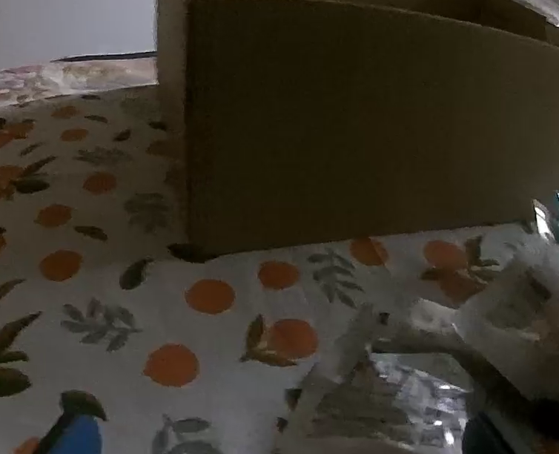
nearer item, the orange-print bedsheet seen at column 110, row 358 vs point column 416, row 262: The orange-print bedsheet seen at column 110, row 358
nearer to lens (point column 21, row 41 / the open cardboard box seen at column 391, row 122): The open cardboard box seen at column 391, row 122
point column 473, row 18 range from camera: 401 millimeters
